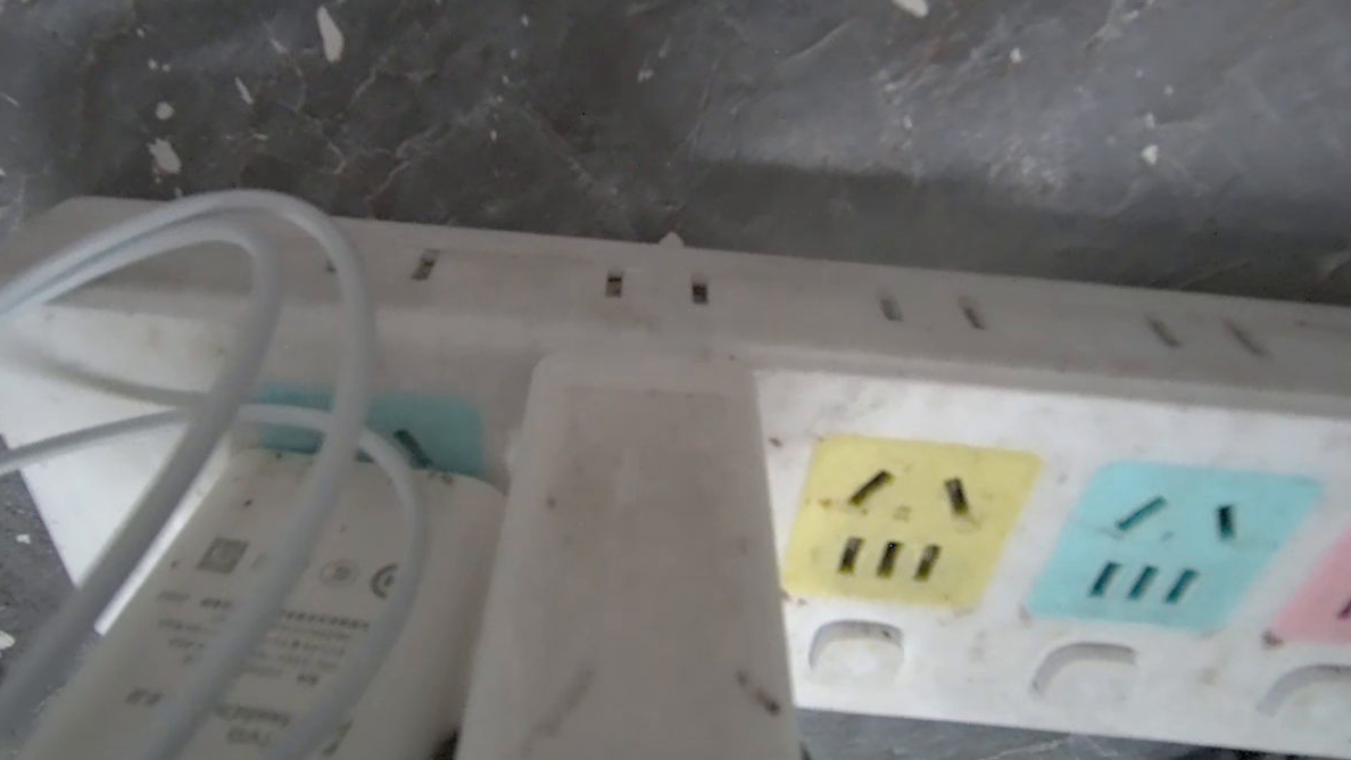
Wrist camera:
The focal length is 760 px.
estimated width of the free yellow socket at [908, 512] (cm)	3
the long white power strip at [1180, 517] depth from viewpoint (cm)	11
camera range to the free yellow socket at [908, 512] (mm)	116
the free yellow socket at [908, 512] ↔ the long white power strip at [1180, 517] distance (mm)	41
